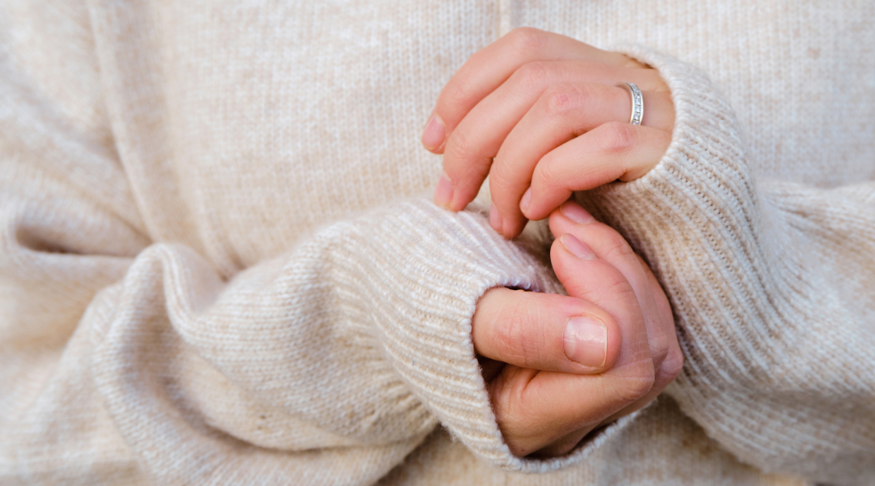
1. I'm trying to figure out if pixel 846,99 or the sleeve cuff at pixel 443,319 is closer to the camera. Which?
the sleeve cuff at pixel 443,319
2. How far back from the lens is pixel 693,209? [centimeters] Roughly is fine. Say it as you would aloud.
nineteen centimetres
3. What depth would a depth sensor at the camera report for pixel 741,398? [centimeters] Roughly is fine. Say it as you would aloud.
twenty-four centimetres
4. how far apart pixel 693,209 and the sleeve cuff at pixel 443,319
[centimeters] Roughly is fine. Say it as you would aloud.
eight centimetres
